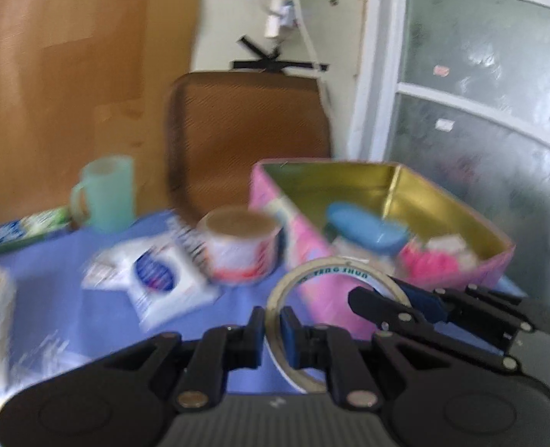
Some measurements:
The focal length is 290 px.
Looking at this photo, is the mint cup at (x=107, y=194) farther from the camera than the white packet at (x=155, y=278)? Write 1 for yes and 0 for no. 1
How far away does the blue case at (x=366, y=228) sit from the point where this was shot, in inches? About 13.4 in from the camera.
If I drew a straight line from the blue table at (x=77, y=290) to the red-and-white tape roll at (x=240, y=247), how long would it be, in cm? It's about 19.6 cm.
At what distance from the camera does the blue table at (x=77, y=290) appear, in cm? That's 26.3 cm.
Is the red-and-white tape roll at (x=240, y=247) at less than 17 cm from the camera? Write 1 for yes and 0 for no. 0
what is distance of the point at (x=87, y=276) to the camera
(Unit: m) Estimated at 0.280 m.
